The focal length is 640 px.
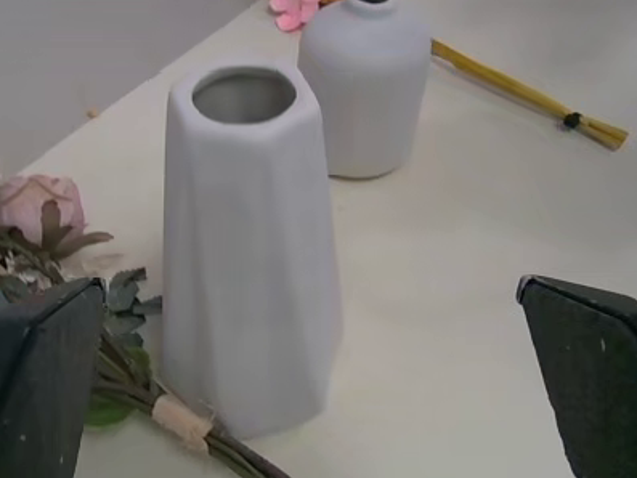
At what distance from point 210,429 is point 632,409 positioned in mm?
188

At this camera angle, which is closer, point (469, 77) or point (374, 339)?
point (374, 339)

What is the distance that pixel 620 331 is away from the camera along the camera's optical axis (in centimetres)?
7.9

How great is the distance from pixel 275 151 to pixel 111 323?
14.5cm

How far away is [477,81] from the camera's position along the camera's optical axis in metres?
0.454

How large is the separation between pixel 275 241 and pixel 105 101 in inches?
10.83

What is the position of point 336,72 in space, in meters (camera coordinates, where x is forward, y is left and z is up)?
(0.326, -0.008, 0.084)

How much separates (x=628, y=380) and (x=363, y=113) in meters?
0.273

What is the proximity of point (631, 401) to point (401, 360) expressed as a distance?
0.212 m

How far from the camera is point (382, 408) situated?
10.61 inches

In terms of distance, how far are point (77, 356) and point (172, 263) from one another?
0.410 feet

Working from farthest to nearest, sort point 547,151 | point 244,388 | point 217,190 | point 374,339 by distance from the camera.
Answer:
point 547,151
point 374,339
point 244,388
point 217,190

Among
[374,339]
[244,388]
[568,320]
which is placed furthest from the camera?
[374,339]

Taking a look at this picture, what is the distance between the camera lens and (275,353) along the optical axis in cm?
22.4

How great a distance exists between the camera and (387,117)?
344 millimetres

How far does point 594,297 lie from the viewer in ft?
0.294

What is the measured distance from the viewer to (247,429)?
0.250 metres

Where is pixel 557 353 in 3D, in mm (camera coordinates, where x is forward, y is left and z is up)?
(96, -35, -17)

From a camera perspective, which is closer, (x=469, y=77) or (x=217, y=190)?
(x=217, y=190)

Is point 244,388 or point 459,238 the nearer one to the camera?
point 244,388

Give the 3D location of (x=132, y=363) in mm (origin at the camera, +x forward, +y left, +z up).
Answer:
(250, 76, -51)

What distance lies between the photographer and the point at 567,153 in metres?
0.402

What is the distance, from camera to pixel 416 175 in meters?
0.379
